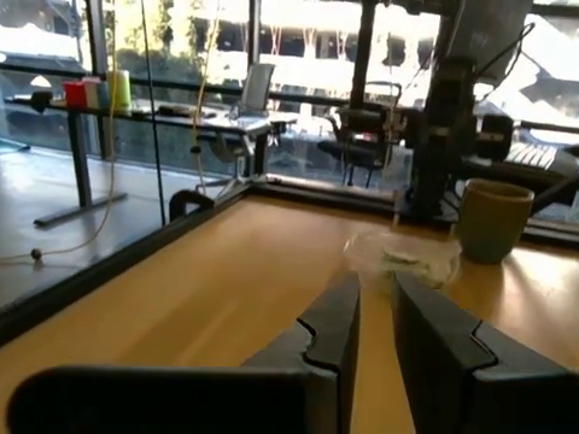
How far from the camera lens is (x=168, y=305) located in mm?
444

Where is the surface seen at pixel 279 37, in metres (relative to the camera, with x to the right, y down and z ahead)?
(-0.072, -1.376, 3.023)

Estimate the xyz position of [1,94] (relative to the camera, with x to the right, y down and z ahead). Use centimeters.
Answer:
(-262.2, -112.3, 383.4)

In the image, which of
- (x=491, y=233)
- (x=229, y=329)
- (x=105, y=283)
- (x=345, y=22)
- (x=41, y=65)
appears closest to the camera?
(x=229, y=329)

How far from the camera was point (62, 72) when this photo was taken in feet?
11.763

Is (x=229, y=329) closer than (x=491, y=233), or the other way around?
(x=229, y=329)

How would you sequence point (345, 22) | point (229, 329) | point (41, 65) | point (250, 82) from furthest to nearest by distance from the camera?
point (41, 65) > point (345, 22) > point (250, 82) > point (229, 329)

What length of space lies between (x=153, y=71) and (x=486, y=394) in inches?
145.02

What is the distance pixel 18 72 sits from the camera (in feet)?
12.221

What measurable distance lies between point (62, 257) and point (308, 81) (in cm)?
204.6

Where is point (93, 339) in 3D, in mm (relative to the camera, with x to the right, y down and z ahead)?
(-183, 115, 383)

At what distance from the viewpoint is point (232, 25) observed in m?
3.097

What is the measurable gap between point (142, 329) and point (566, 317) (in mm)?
498

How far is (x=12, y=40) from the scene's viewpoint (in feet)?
11.868

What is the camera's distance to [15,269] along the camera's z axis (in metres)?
2.019

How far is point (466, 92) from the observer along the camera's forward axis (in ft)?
1.795

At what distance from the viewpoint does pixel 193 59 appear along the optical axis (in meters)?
3.234

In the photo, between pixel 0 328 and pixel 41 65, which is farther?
pixel 41 65

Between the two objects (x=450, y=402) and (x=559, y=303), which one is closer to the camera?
(x=450, y=402)

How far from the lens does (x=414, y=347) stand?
0.258 feet

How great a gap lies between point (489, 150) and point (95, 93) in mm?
2119

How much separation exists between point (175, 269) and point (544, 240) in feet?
2.110

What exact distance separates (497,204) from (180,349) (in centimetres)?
45.5
